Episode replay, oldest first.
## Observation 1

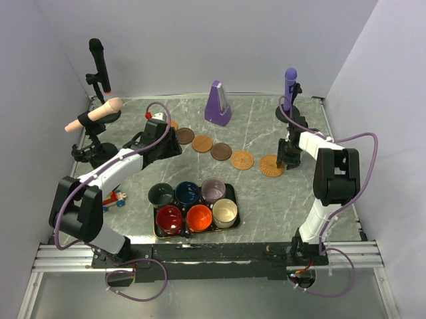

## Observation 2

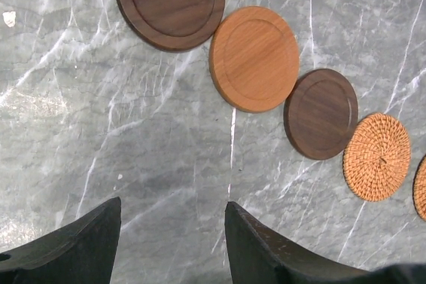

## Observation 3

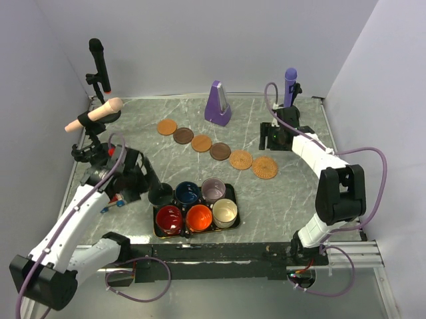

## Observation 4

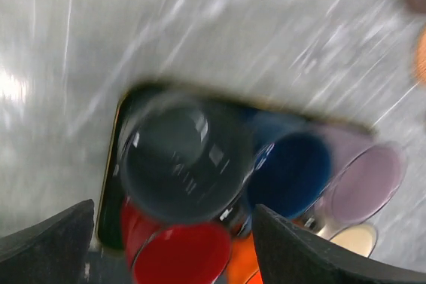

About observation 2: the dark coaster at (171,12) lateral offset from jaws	6 millimetres to the left
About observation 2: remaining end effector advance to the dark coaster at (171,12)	163 millimetres
